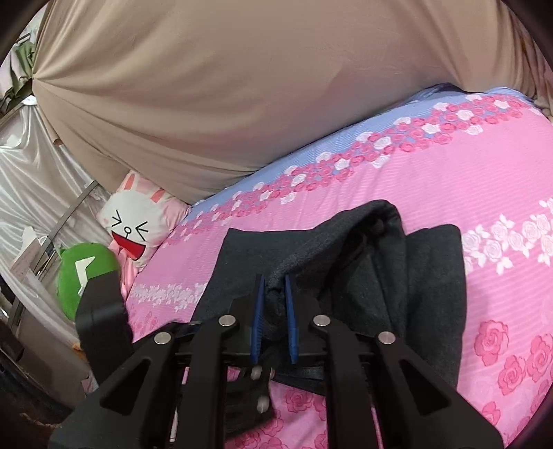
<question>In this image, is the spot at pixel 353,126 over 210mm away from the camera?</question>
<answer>yes</answer>
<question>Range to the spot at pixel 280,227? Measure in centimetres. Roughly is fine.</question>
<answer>37cm or so.</answer>
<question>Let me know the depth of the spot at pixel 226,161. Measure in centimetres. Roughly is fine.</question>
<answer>About 62cm.</answer>
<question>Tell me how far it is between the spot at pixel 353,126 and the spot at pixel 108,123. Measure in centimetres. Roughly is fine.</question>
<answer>approx 75cm</answer>
